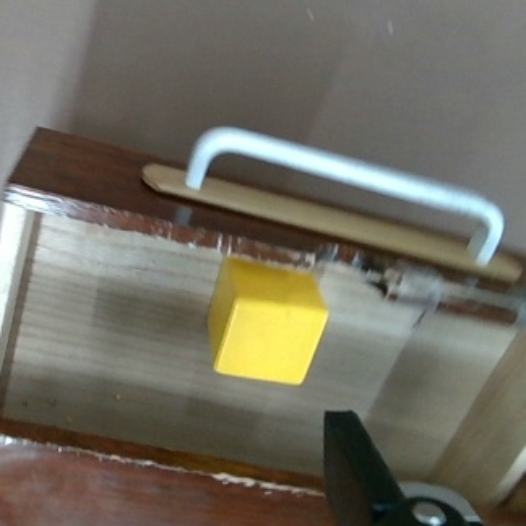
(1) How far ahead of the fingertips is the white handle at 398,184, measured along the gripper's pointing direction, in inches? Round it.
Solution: 6in
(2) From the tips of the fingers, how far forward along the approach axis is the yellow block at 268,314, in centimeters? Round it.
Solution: 15cm
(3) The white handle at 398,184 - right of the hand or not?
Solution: Yes
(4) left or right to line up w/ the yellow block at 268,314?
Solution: Right
